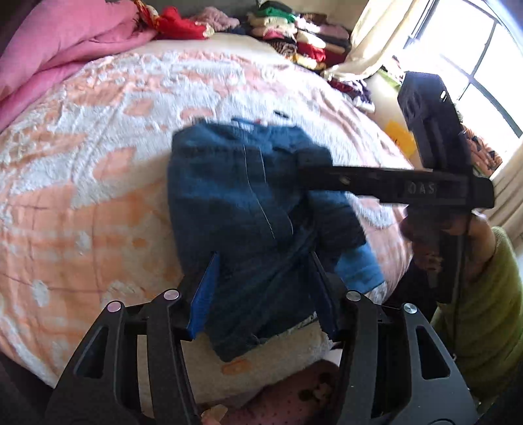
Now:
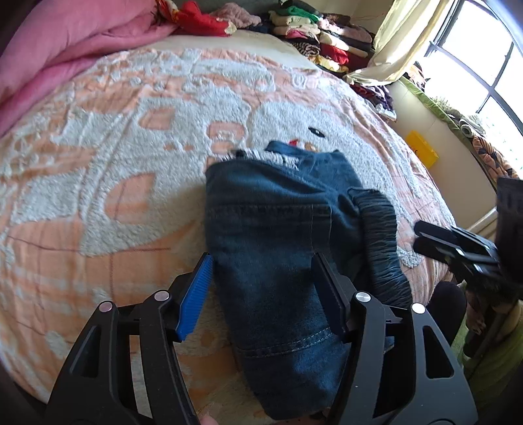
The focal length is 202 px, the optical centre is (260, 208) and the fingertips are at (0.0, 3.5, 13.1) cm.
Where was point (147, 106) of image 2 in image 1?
[130, 99]
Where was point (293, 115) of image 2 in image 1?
[259, 102]
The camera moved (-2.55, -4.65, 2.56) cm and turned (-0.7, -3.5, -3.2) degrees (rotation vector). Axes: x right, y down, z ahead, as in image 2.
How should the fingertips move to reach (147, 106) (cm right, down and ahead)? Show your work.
Same point in image 1: (130, 99)
Lens distortion: too large to triangulate
Estimated depth ~ 21.7 cm
Right of the camera ~ -15.4 cm
Down from the camera ~ -14.0 cm
From the fingertips = (right, down, depth) - fingertips = (-15.4, -14.0, 21.7) - (0.0, 3.5, 13.1) = (-15.4, -17.5, 8.6) cm
Between the fingers? no
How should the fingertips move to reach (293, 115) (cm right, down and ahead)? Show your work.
Same point in image 1: (259, 102)
Lens distortion: too large to triangulate
Estimated depth ~ 31.1 cm
Right of the camera ~ 5.5 cm
Down from the camera ~ -15.6 cm
From the fingertips = (right, down, depth) - fingertips = (5.5, -15.6, 31.1) - (0.0, 3.5, 13.1) = (5.5, -19.1, 18.0) cm
Between the fingers? no
